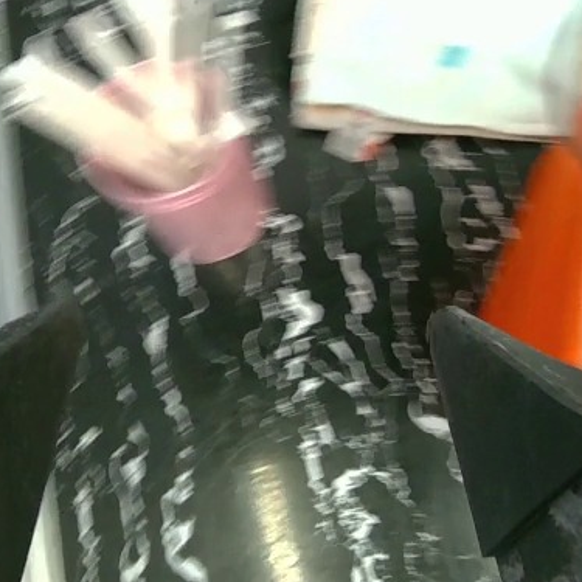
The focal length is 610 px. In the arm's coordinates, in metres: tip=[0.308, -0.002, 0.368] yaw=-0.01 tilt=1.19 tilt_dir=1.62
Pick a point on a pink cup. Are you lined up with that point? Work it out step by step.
Pink cup: at (208, 222)
Spot straight below the gripper: (324, 403)
Error right in the picture: about -0.079 m
Error up in the picture: about 0.125 m
Picture right, in the arm's axes = (cos(yaw), sin(yaw)) = (cos(-0.01), sin(-0.01)) = (1.000, -0.010)
Picture up, in the arm's axes = (-sin(yaw), cos(yaw)) = (0.010, 1.000)
Move = error right * picture right + error up * picture up = -0.079 * (1.000, -0.010) + 0.125 * (0.010, 1.000) = (-0.078, 0.126) m
Goal = tip + move = (0.308, -0.002) + (-0.078, 0.126) = (0.230, 0.124) m
Length of the move = sqrt((-0.078)^2 + 0.126^2) = 0.148 m
Lined up (within 0.02 m)? 0.148 >= 0.02, so no
